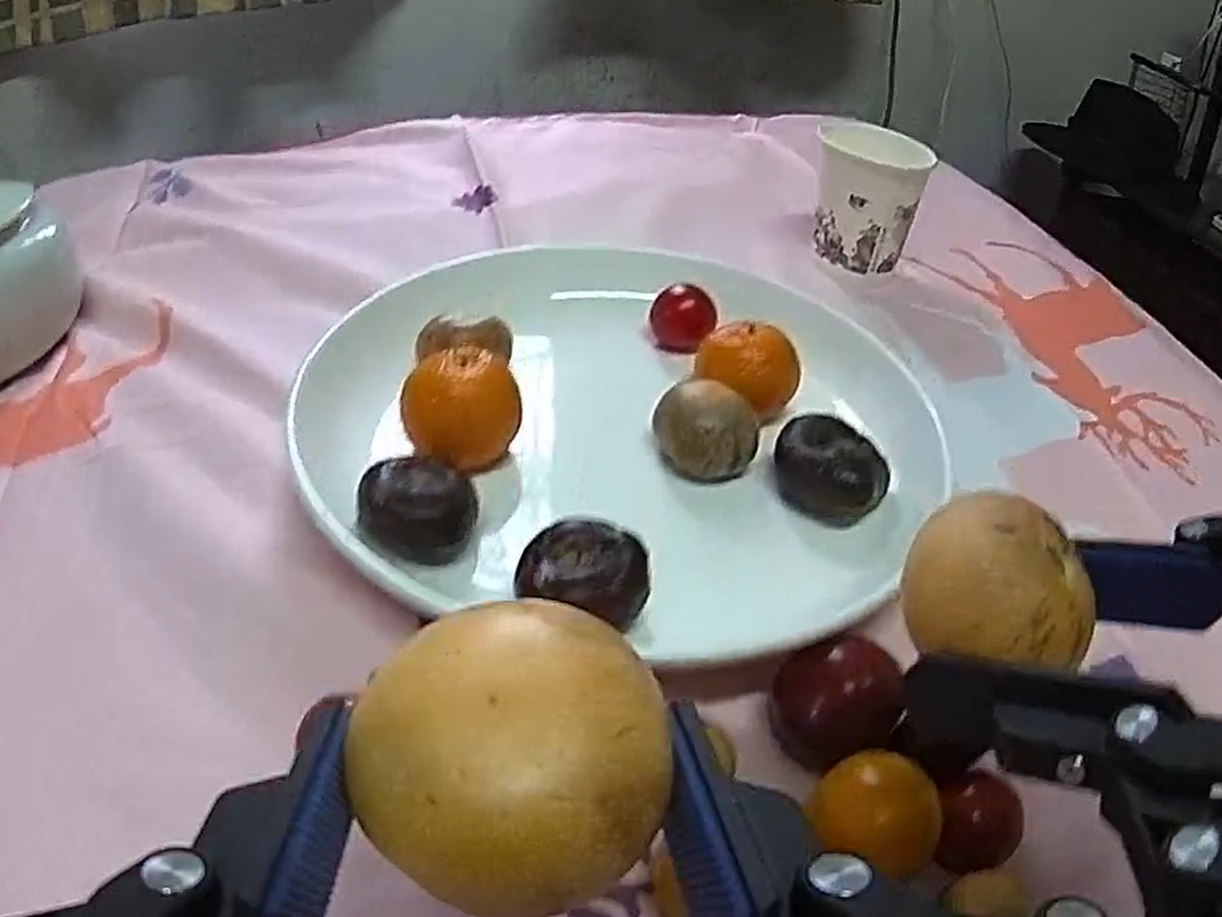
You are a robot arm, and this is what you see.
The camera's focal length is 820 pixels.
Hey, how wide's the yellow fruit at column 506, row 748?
I'd put it at 4.2 centimetres.
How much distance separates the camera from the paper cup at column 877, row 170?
Somewhere near 38.1 centimetres.
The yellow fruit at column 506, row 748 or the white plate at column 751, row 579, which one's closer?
The yellow fruit.
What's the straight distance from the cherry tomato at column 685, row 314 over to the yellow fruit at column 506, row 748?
Just about 30.2 centimetres.
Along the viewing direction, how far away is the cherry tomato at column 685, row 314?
36.2 centimetres from the camera.
